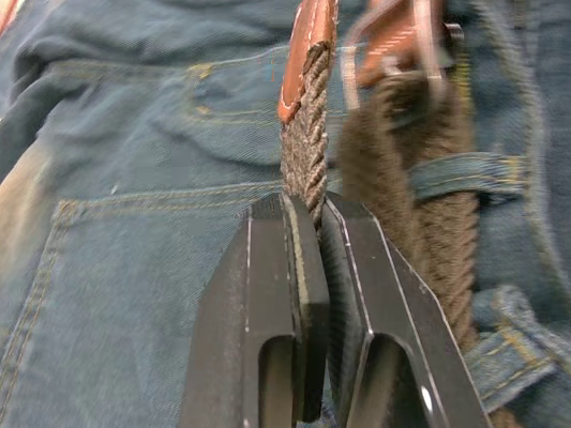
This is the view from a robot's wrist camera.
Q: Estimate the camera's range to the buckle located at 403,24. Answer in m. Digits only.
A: 0.138
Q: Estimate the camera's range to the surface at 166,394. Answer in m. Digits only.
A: 0.178
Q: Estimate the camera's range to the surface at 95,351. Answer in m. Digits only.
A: 0.202
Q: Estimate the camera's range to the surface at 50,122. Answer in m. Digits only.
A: 0.284
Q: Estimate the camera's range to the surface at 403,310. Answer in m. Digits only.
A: 0.062
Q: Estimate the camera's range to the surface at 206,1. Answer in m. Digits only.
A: 0.267
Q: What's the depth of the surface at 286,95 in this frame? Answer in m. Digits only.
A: 0.110
